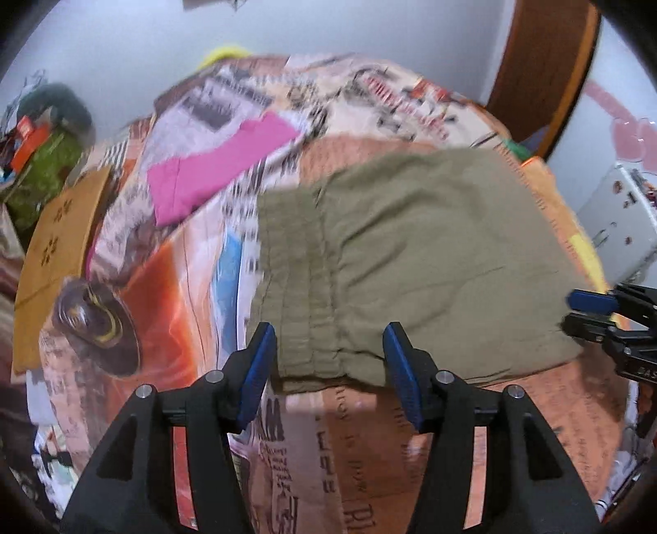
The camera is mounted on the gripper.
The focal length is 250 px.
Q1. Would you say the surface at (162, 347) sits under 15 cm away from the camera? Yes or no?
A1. No.

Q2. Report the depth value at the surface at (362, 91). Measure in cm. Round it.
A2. Looks like 46 cm.

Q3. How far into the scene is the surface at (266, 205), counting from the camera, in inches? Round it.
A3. 8 in or so.

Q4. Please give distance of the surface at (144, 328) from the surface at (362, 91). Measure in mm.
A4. About 581 mm apart.

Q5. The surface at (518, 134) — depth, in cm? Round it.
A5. The surface at (518, 134) sits about 145 cm away.

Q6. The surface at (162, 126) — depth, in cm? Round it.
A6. It's roughly 41 cm from the lens.

